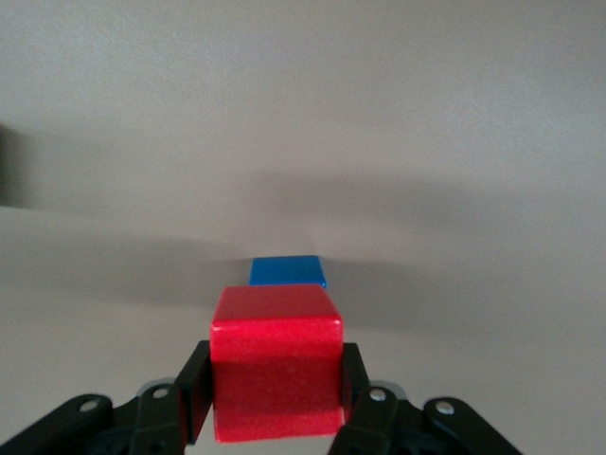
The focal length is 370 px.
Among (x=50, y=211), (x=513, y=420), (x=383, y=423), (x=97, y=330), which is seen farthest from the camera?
(x=513, y=420)

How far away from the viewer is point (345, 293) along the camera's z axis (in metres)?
0.283

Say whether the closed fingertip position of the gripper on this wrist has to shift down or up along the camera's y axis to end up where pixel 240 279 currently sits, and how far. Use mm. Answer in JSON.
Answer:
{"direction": "up", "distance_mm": 22}

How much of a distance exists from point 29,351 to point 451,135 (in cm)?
35.2

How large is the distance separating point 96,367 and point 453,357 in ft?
0.948

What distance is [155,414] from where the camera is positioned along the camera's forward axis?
0.105 meters

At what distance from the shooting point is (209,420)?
12.00 inches

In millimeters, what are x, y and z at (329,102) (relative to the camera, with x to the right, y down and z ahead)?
(16, -84, 244)

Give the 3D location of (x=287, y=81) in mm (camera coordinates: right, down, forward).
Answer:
(-12, -96, 238)

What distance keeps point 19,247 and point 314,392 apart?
0.790 feet

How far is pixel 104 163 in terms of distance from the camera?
0.244 metres

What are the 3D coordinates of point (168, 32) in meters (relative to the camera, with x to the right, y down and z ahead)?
(-0.085, -0.122, 0.226)

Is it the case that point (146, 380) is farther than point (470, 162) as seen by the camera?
Yes

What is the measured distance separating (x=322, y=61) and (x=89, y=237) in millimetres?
201

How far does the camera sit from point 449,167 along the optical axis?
0.262m

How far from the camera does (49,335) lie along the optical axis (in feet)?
0.902

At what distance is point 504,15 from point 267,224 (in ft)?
0.687

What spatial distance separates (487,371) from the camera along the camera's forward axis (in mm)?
312

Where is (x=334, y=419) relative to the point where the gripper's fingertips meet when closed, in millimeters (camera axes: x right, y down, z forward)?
(22, 14, -23)

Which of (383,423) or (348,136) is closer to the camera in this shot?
(383,423)

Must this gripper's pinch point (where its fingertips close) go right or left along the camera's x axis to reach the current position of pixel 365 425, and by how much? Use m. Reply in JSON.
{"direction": "right", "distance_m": 0.027}

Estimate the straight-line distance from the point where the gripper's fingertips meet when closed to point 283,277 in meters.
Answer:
0.080

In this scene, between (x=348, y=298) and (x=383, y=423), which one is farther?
(x=348, y=298)

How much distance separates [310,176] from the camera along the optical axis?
0.842 ft

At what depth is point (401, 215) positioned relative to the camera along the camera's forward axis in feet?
0.882

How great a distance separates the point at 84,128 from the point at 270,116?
12.1cm

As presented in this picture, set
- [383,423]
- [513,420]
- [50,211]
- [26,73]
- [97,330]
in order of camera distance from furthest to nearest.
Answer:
[513,420] > [97,330] > [50,211] > [26,73] > [383,423]
